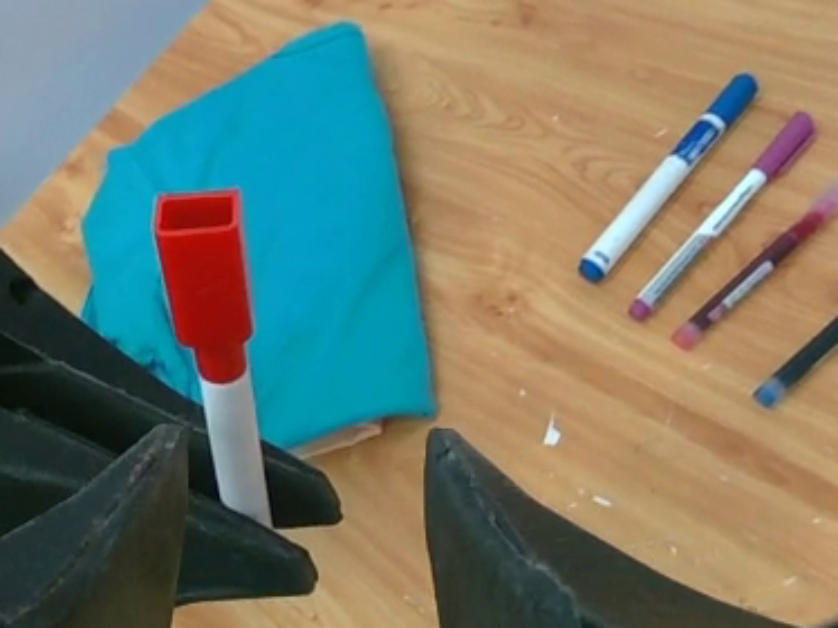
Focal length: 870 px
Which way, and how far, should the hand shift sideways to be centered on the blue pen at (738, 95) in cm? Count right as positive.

+23.7

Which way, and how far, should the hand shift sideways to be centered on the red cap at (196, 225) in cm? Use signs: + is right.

-1.1

